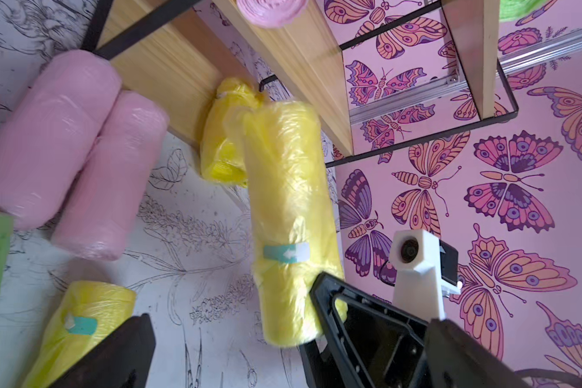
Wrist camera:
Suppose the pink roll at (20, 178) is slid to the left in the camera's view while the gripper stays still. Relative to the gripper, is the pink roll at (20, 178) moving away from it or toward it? Away from it.
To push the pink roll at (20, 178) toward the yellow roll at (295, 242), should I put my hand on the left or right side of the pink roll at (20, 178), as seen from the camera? Left.
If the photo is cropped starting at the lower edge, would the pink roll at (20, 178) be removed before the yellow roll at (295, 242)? No.
